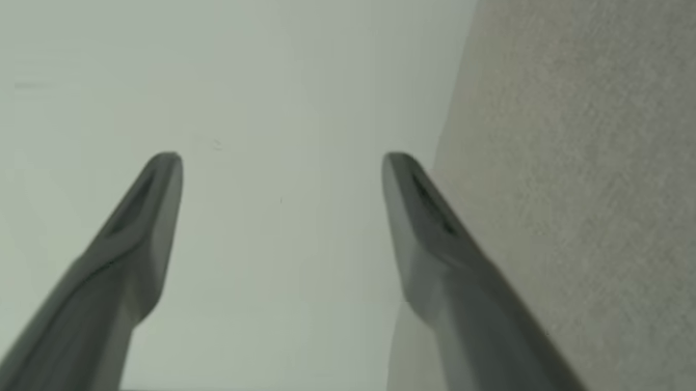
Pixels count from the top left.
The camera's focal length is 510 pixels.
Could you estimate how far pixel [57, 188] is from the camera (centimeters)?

73.1 cm.

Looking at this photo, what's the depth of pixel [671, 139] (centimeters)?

19.4 cm.

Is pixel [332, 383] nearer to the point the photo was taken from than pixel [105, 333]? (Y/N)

N.

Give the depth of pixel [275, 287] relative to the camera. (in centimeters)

91.8 cm.

